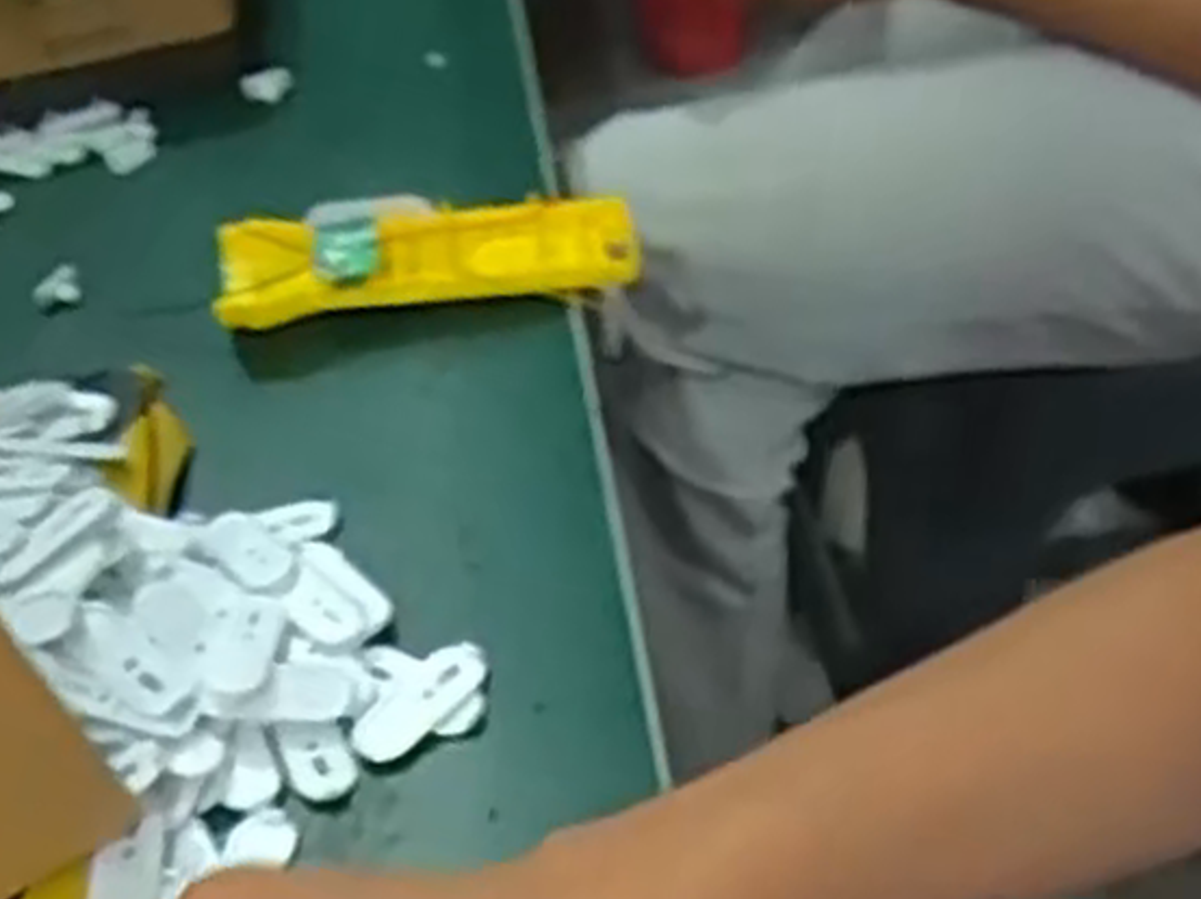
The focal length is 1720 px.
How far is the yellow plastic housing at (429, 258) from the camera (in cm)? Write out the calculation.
Endpoints: (217, 276), (635, 230)
True size ≈ 16.5 cm
Size in the image = √((635 − 217)² + (276 − 230)²) = 421 px
Distance from the camera = focal length × true size ÷ size in the image = 1720 × 16.5 ÷ 421 = 67.4 cm
